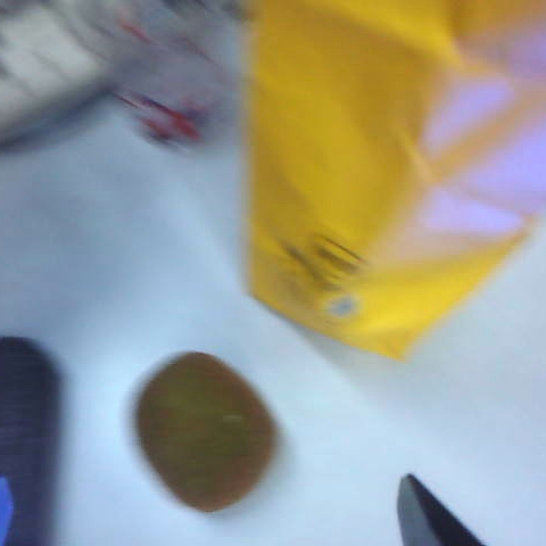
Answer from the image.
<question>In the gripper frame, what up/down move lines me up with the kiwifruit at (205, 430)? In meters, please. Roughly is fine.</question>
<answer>down: 0.08</answer>
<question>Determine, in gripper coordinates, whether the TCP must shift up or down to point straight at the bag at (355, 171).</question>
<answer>up</answer>
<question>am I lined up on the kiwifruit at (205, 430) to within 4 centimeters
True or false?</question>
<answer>False.</answer>
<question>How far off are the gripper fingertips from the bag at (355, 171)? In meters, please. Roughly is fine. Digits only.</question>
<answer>0.09</answer>
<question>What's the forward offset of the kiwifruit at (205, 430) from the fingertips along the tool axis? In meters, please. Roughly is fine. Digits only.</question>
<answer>0.09</answer>
